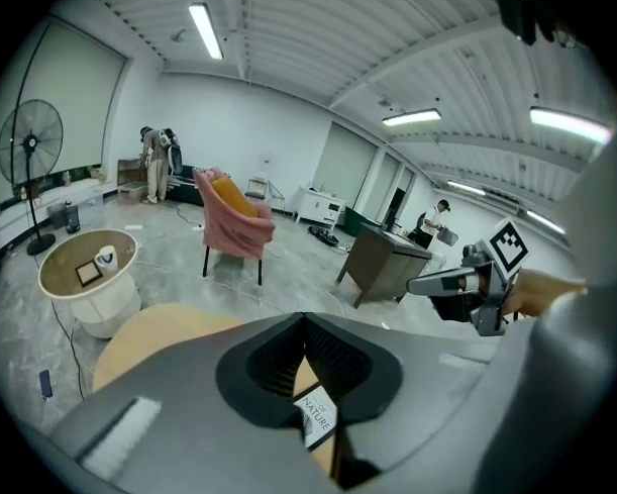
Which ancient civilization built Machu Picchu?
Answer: Machu Picchu was built by the Inca civilization.
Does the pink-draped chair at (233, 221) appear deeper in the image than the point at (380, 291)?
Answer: no
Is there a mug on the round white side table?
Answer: Yes, there is.
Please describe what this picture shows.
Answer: The picture shows a wide-angle view of a white-walled room with a pink armchair, a round side table, a desk, a standing fan and two people in the background, with a gripper in the foreground.
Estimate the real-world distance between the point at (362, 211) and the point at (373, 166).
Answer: roughly 1.37 m
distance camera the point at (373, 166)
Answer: roughly 3.80 m
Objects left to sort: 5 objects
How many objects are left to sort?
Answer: There are 5 objects left to sort.
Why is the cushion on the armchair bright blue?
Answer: The cushion is orange-yellow, not blue.
